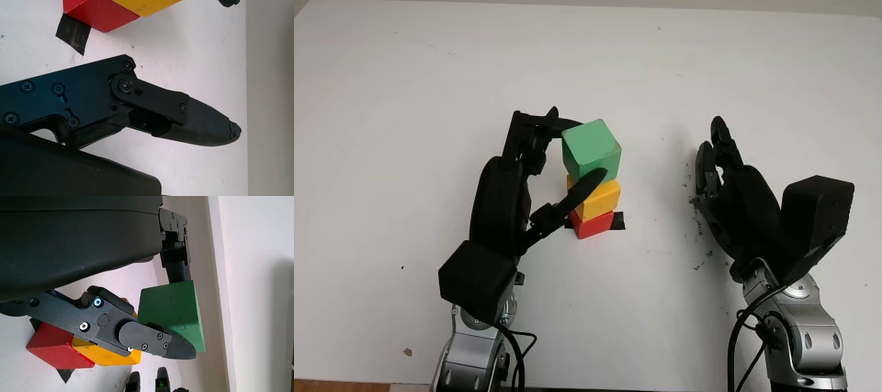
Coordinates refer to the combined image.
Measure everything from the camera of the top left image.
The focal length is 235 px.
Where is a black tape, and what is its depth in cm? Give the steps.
Position in the image: (71, 33)
Edges: (57, 26), (86, 40)
Apparent span = √((86 - 57)² + (40 - 26)²) = 32 px
Real span ≈ 2.9 cm
Distance = focal length × real span / apparent span = 235 × 2.9 / 32 = 21.3 cm
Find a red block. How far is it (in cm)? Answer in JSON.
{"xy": [85, 2], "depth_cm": 17.9}
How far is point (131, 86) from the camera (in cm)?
8.7
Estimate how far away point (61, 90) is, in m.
0.076
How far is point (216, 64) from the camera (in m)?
0.516
